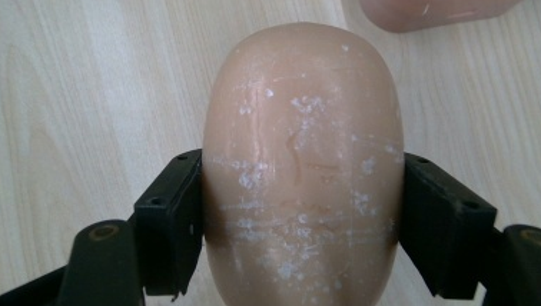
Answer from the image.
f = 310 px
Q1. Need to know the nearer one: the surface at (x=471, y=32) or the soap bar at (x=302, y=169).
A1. The soap bar at (x=302, y=169) is nearer.

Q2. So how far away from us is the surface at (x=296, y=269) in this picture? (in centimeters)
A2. That's 7.1 cm.

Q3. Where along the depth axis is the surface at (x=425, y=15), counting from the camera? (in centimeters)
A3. 14.2 cm or so.

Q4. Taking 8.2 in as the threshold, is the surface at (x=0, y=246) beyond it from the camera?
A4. nope

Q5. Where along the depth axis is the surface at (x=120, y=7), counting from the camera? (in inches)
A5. Somewhere near 6.1 in.

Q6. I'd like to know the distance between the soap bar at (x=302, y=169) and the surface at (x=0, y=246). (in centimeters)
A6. I get 16.7 cm.

